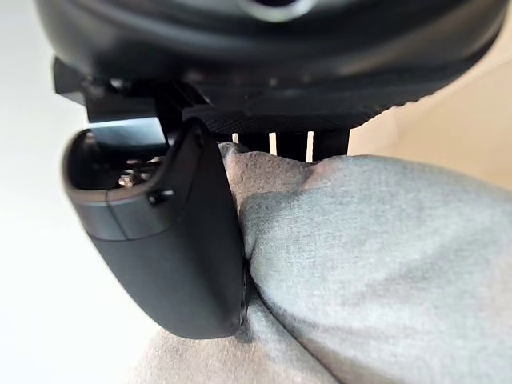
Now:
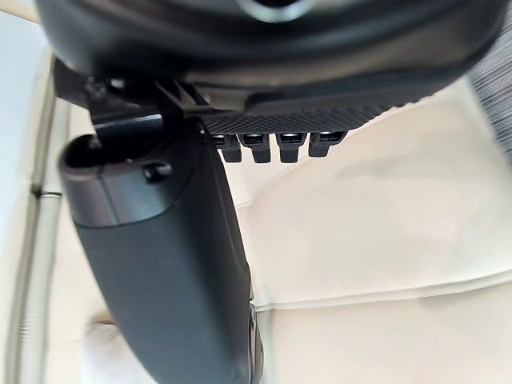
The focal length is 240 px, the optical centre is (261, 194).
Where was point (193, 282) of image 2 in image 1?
on the gripper
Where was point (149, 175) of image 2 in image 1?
on the gripper
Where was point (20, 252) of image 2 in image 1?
hidden
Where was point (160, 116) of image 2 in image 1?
on the gripper
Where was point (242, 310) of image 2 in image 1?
on the gripper
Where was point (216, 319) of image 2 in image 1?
on the gripper
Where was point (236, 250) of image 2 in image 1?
on the gripper
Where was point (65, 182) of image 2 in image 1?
on the gripper
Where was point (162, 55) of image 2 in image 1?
on the gripper
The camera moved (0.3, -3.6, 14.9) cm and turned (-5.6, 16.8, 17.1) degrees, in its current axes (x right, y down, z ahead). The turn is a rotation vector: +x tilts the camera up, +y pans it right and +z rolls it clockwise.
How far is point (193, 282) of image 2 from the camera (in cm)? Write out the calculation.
Match in image 1: it moves with the camera, so can't triangulate
Depth ≈ 6.2 cm
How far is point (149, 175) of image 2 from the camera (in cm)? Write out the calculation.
Match in image 1: it moves with the camera, so can't triangulate
Depth ≈ 5.0 cm
